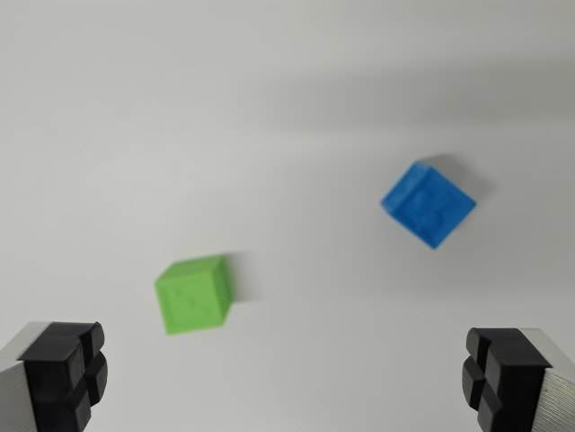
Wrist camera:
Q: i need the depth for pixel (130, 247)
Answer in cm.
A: 47.1cm
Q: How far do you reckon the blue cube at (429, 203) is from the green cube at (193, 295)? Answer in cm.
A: 22.9cm
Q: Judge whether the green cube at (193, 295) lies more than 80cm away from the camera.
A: no
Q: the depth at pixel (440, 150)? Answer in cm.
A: 43.8cm
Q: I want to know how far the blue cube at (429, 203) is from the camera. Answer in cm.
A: 39.9cm
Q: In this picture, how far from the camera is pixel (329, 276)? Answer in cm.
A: 46.9cm
